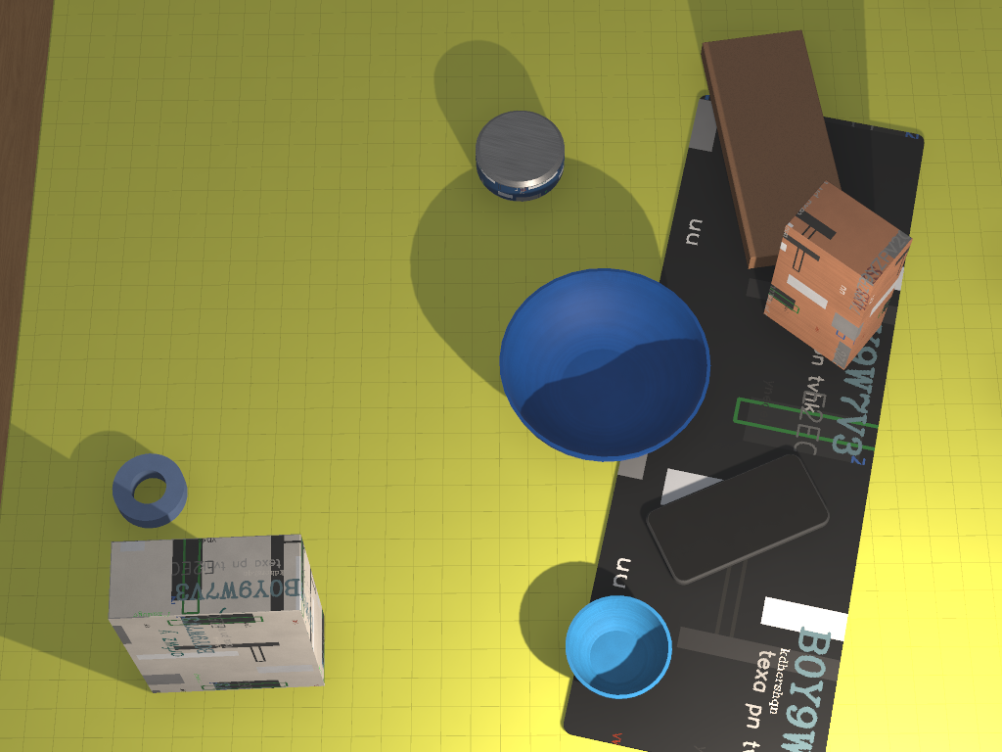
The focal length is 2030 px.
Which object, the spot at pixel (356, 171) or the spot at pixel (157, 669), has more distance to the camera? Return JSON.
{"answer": "spot at pixel (356, 171)"}

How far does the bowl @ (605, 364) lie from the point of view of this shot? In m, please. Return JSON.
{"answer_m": 1.86}

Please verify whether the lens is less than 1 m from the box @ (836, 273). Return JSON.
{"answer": false}

